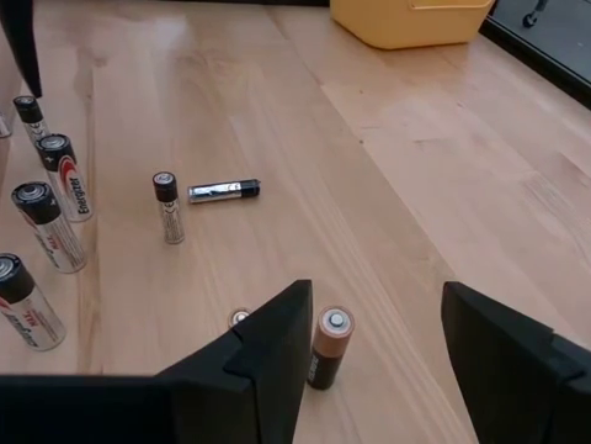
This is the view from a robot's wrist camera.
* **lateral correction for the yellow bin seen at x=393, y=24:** Right.
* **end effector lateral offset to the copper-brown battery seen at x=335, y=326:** Left: 13 millimetres.
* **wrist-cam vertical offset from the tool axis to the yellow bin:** Up: 108 millimetres.
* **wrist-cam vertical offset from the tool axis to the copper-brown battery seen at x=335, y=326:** Down: 30 millimetres.
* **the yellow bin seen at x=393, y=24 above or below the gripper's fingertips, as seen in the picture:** Above.
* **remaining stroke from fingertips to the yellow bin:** 388 millimetres.
